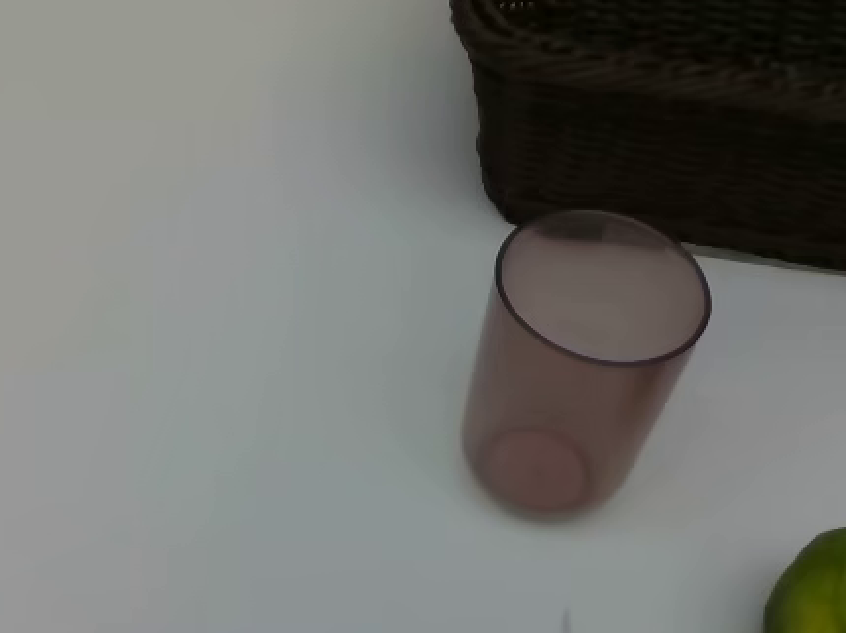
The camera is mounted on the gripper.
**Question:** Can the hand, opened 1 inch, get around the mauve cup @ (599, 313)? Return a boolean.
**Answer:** false

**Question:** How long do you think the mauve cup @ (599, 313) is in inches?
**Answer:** approx. 4.1 inches

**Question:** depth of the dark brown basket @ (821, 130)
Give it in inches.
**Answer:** approx. 18.0 inches

